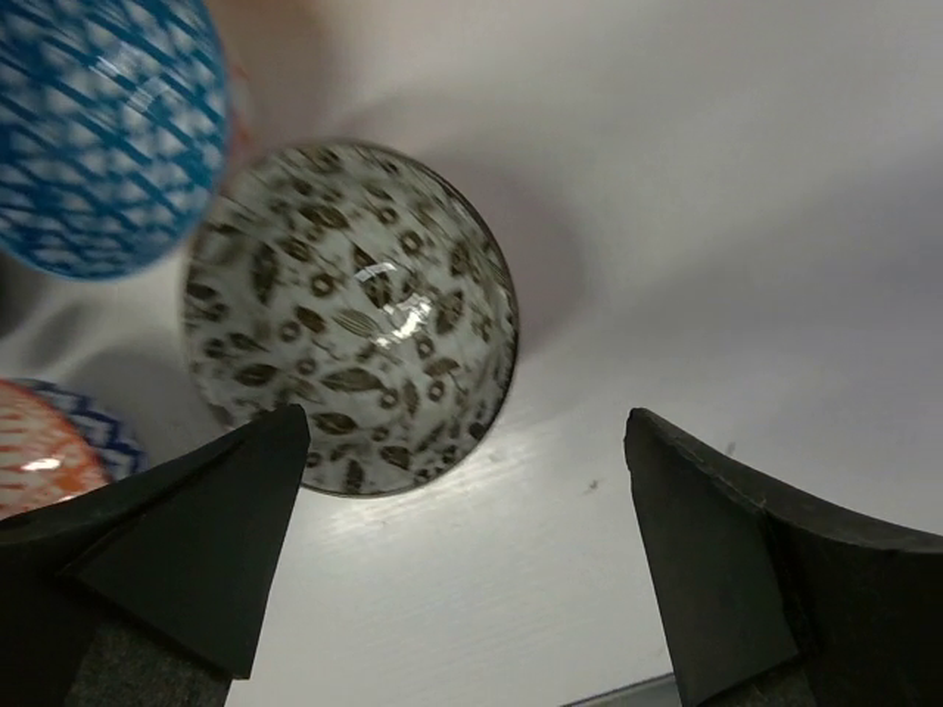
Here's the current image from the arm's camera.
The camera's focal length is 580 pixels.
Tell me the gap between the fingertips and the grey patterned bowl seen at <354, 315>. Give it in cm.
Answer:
Around 11.1 cm to the grey patterned bowl seen at <354, 315>.
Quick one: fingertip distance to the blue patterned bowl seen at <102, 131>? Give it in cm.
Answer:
It measures 21.0 cm.
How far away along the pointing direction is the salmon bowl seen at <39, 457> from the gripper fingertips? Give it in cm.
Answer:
5.3 cm forward.
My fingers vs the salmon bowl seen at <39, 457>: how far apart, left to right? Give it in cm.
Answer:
Should be 20.8 cm to the left.
